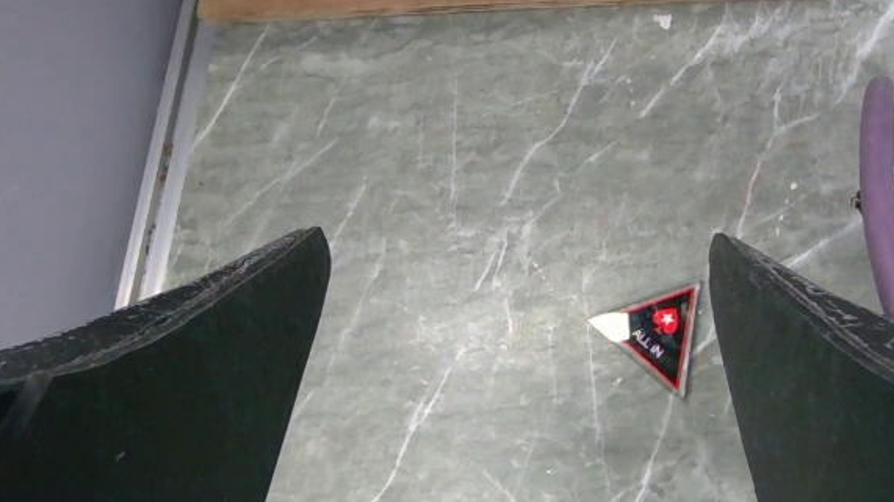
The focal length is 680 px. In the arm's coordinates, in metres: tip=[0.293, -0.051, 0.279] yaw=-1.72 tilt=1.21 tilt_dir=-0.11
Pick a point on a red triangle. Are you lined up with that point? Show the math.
Red triangle: at (656, 333)
Spot straight below the gripper: (575, 339)
Offset right in the image ≈ 0.047 m
Offset up in the image ≈ 0.003 m
Image right, in the arm's axes = (cos(yaw), sin(yaw)) = (cos(-1.72), sin(-1.72)) = (-0.149, -0.989)
Image up, in the arm's axes = (-sin(yaw), cos(yaw)) = (0.989, -0.149)
Move = offset right × image right + offset up × image up = 0.047 × (-0.149, -0.989) + 0.003 × (0.989, -0.149) = (-0.004, -0.047) m
New position = tip + move = (0.293, -0.051) + (-0.004, -0.047) = (0.289, -0.098) m
Distance to move = √((-0.004)² + (-0.047)²) = 0.047 m
Lined up (within 0.02 m)? 0.047 ≥ 0.02, so no
